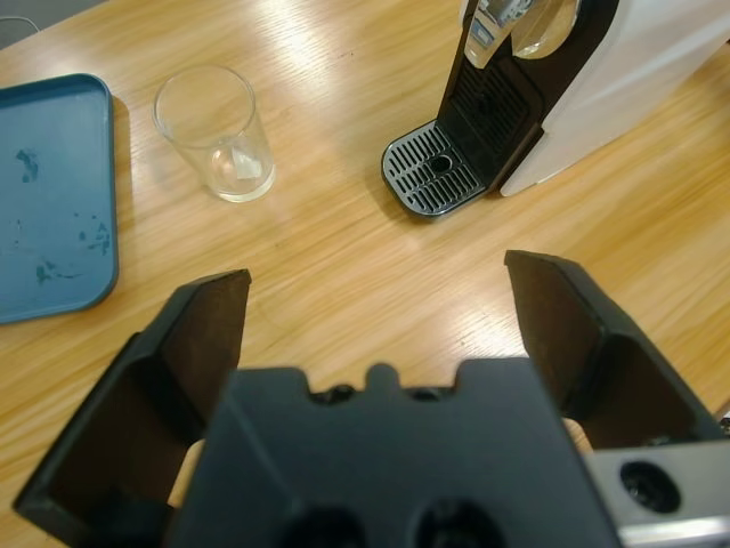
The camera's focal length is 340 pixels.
| viewer distance to the blue tray at (x=51, y=194) (millimetres) | 302 |
| pixel (x=210, y=301) to the blue tray at (x=51, y=194) dist (millimetres) | 335 |
| pixel (x=106, y=142) / pixel (x=243, y=122) distance (millimetres) | 124 |
| lens-to-pixel (x=556, y=95) distance (millimetres) | 198 |
